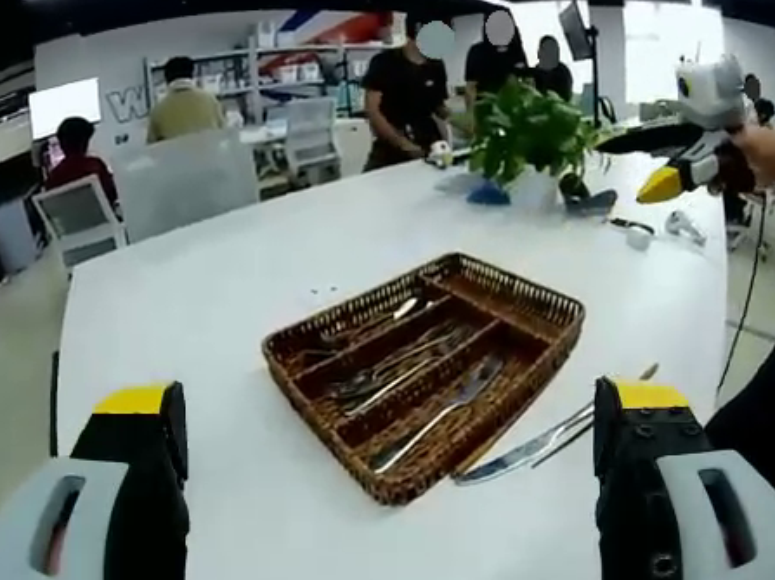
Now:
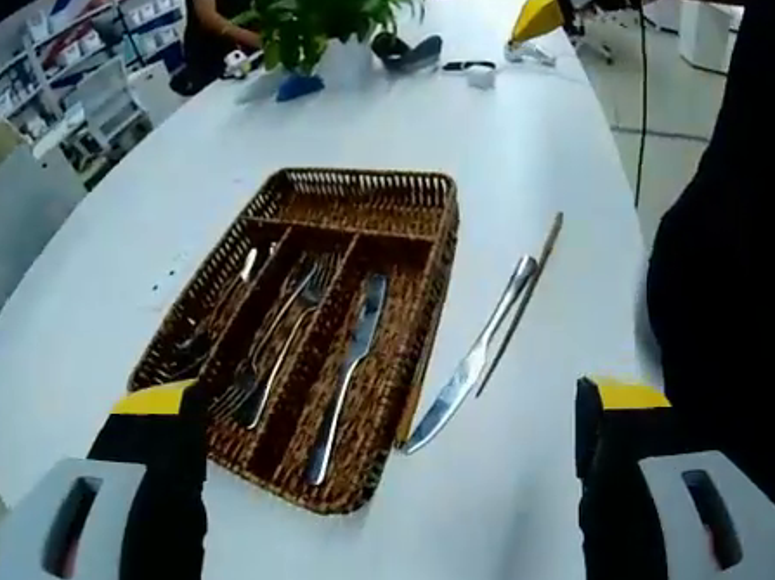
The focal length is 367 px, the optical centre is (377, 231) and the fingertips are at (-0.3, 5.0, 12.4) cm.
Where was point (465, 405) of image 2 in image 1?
[521, 470]
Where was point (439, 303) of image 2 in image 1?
[536, 394]
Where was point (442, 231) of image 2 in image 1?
[561, 341]
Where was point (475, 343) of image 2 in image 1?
[549, 432]
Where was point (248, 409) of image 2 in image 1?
[352, 402]
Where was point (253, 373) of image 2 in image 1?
[370, 381]
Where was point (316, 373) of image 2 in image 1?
[420, 401]
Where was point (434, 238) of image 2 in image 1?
[553, 342]
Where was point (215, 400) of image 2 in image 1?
[328, 385]
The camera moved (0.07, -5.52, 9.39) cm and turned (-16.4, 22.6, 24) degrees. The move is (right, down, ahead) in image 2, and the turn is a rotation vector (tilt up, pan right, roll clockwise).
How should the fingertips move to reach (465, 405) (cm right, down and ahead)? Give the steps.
Match in image 1: (521, 470)
Lens distortion: too large to triangulate
Depth ≈ 26.8 cm
Right of the camera ≈ 7.2 cm
Down from the camera ≈ 14.1 cm
Offset = (right, down, depth) − fingertips = (7.2, 14.1, 26.8) − (-0.3, 5.0, 12.4) = (7.5, 9.1, 14.4) cm
Between the fingers? no
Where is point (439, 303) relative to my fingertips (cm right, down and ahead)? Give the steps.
Match in image 1: (536, 394)
Lens distortion: too large to triangulate
Depth ≈ 34.3 cm
Right of the camera ≈ 6.0 cm
Down from the camera ≈ 7.0 cm
Offset = (right, down, depth) − fingertips = (6.0, 7.0, 34.3) − (-0.3, 5.0, 12.4) = (6.3, 2.0, 21.9) cm
Between the fingers? no
